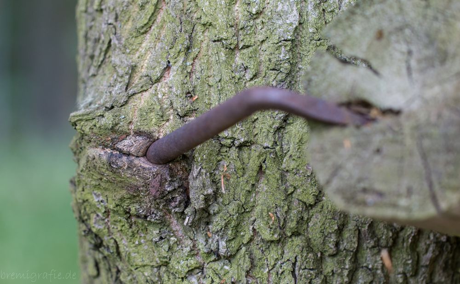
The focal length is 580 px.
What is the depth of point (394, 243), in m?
0.365
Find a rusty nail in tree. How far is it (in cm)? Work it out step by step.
Location: (244, 111)
Endpoints: (150, 146), (367, 116)
Size in pixels = sqrt((367 - 150)^2 + (146 - 116)^2) = 219 px
Real size ≈ 10.5 cm
Depth = focal length * real size / size in pixels = 580 * 10.5 / 219 = 27.8 cm
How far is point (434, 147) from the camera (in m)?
0.245
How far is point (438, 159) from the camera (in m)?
0.243
